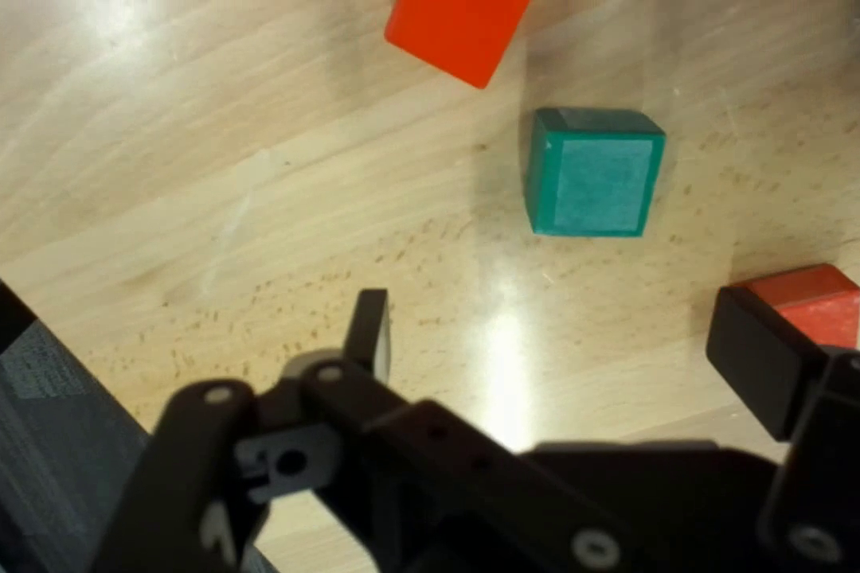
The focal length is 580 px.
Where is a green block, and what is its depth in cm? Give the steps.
Pixel: (596, 146)
Endpoints: (591, 236), (597, 110)
Apparent size = √((597 - 591)² + (236 - 110)²) = 126 px
Real size ≈ 3.7 cm
Depth = focal length · real size / apparent size = 580 · 3.7 / 126 = 17.0 cm
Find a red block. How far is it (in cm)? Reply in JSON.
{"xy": [455, 33], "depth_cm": 13.4}
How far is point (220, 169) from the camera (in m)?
0.19
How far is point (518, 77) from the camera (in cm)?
17.5
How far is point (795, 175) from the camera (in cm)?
19.3
